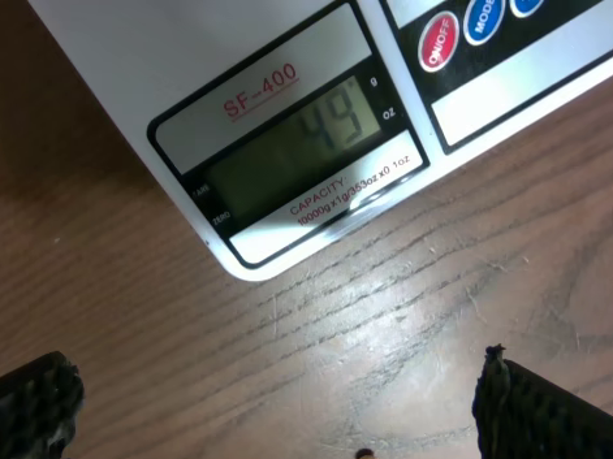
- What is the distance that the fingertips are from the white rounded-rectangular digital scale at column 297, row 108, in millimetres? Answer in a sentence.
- Measured at the fingertips, my distance to the white rounded-rectangular digital scale at column 297, row 108 is 75 millimetres.
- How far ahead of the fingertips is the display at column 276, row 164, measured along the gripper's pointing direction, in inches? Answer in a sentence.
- Measured along the approach axis, the fingertips are short of the display at column 276, row 164 by 2.1 inches.
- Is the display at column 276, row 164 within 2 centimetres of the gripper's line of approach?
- No
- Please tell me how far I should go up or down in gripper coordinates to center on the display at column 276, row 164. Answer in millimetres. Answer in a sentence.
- In the tool frame, the vertical correction needed to align with the display at column 276, row 164 is 35 millimetres up.
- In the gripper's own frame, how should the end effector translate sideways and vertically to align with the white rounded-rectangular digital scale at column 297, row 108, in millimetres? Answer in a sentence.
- The in-plane displacement from the gripper axis to the white rounded-rectangular digital scale at column 297, row 108 amounts to 6 millimetres right and 51 millimetres up.
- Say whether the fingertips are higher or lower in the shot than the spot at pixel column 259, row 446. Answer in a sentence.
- The fingertips are higher in the shot.
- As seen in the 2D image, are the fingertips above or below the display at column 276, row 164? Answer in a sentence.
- In the 2D image, the fingertips are below the display at column 276, row 164.
